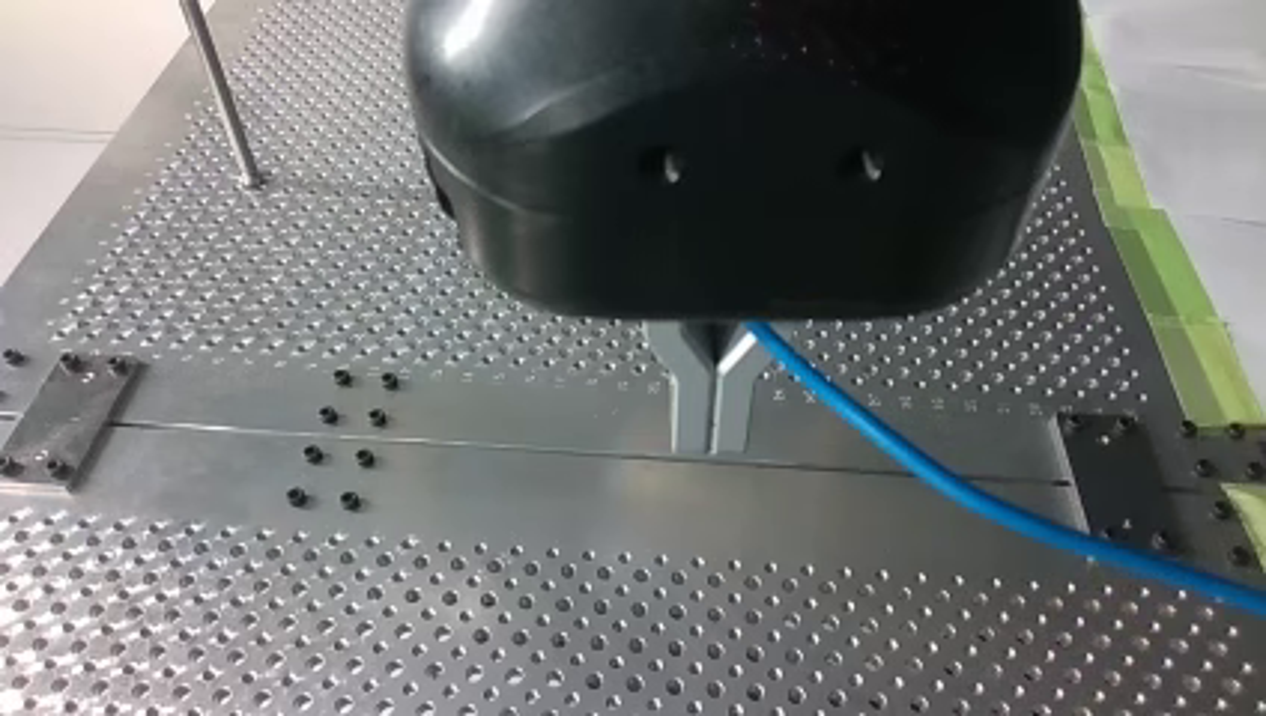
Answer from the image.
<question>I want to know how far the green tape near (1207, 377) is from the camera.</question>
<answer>59.1 centimeters.</answer>
